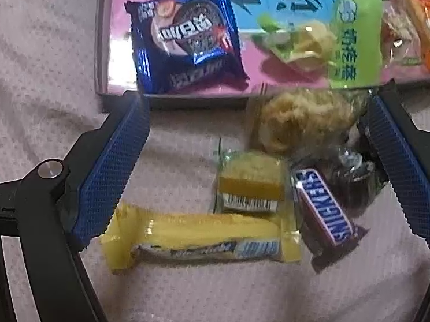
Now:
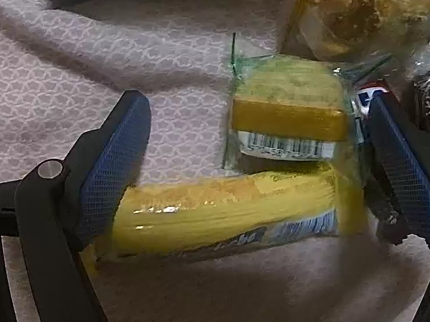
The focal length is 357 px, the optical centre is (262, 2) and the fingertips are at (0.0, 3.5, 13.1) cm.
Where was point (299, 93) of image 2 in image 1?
[257, 173]
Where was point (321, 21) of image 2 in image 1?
[269, 132]
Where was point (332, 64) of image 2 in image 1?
[276, 157]
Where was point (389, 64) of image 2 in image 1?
[313, 157]
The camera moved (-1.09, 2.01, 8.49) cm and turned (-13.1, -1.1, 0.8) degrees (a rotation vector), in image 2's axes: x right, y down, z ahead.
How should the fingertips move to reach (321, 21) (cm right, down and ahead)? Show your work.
Same point in image 1: (269, 132)
Lens distortion: small
Without the rotation = (269, 132) rotated by (13.1, 1.1, -0.8) degrees = (276, 45)
Disparity in x = 276 - 321 = -45 px
Pixels from centre = 276 - 262 = 14 px
Depth = (focal length * move right - pixels from centre * move ahead) / disparity = (357 * (-1.09) - 14 * 8.49) / (-45) = (-389.13 - 118.86) / (-45) = -507.99 / (-45) = 11.3 cm
Right of the camera = (x - centre x) * depth / focal length = (321 - 262) * 11.3 / 357 = 1.9 cm
Down from the camera = (y - centre y) * depth / focal length = (21 - 2) * 11.3 / 357 = 0.6 cm
From the fingertips = (right, down, depth) - fingertips = (1.9, 0.6, 11.3) - (0.0, 3.5, 13.1) = (1.9, -2.9, -1.8) cm
Between the fingers? no
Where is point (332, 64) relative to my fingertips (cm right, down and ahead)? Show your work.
Same point in image 1: (276, 157)
Lens distortion: significant, but it mostly cancels in the depth
Without the rotation = (276, 157) rotated by (13.1, 1.1, -0.8) degrees = (283, 67)
Disparity in x = 283 - 332 = -49 px
Pixels from centre = 283 - 262 = 21 px
Depth = (focal length * move right - pixels from centre * move ahead) / disparity = (357 * (-1.09) - 21 * 8.49) / (-49) = (-389.13 - 178.29) / (-49) = -567.42 / (-49) = 11.6 cm
Right of the camera = (x - centre x) * depth / focal length = (332 - 262) * 11.6 / 357 = 2.3 cm
Down from the camera = (y - centre y) * depth / focal length = (64 - 2) * 11.6 / 357 = 2.0 cm
From the fingertips = (right, down, depth) - fingertips = (2.3, 2.0, 11.6) - (0.0, 3.5, 13.1) = (2.3, -1.5, -1.5) cm
Between the fingers? maybe
